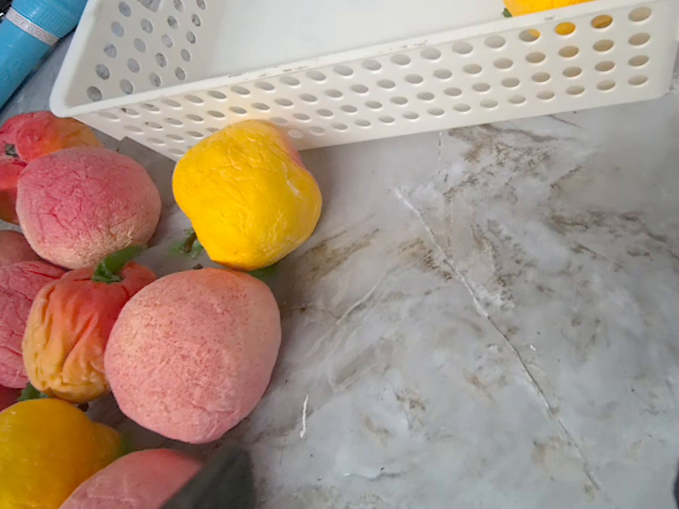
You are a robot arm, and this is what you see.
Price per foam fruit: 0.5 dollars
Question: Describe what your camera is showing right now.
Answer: Several wrinkled, fake-looking fruits in pink, yellow and orange lie on a grey marbled surface beside a white perforated plastic basket, with a blue object in the top left corner.

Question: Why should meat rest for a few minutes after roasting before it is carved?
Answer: Resting helps the meat hold on to its juices when it is cut.

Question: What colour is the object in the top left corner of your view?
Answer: Blue

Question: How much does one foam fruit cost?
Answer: 0.5 dollars

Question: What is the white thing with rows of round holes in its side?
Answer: A plastic basket

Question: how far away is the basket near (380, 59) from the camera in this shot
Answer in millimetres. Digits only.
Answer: 204

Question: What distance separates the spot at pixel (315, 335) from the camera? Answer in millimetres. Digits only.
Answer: 280

